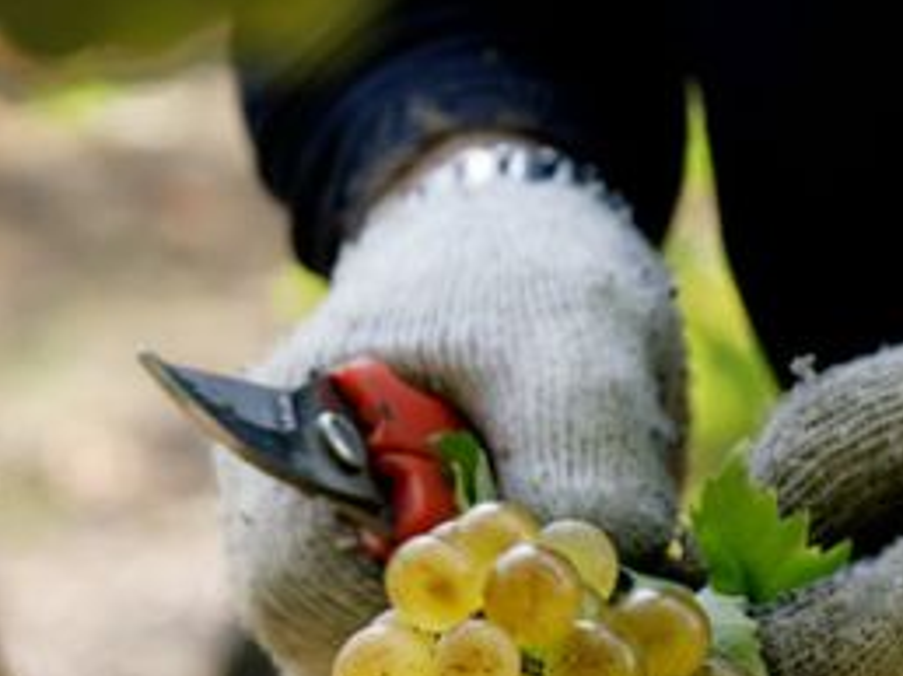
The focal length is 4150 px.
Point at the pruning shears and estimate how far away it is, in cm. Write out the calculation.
Pixel: (334, 439)
Opposite edges: (141, 362), (456, 492)
Apparent span = sqrt((456 - 141)**2 + (492 - 362)**2) = 341 px
True span ~ 7.1 cm
Distance = focal length * true span / apparent span = 4150 * 7.1 / 341 = 86.4 cm
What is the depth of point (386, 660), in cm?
73.0
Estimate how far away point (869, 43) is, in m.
1.027
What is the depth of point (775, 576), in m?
0.818
